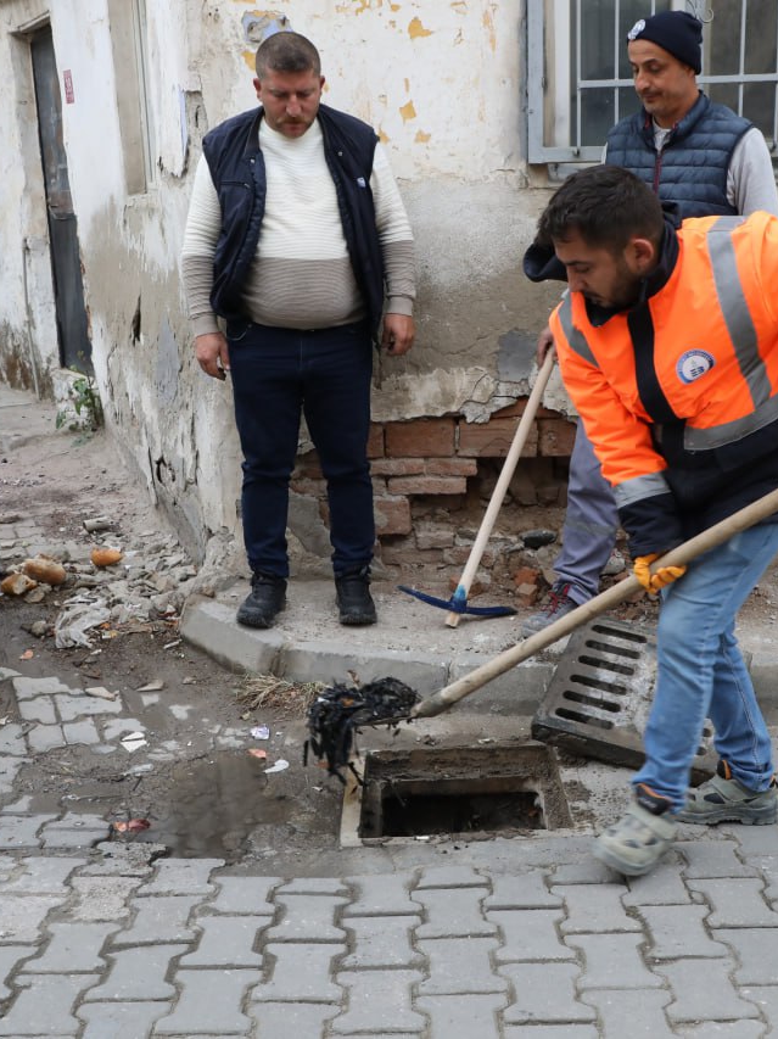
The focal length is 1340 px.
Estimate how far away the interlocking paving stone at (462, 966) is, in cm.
290.5
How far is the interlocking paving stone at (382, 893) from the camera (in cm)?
321.9
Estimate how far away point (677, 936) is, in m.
3.02
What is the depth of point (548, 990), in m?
2.79
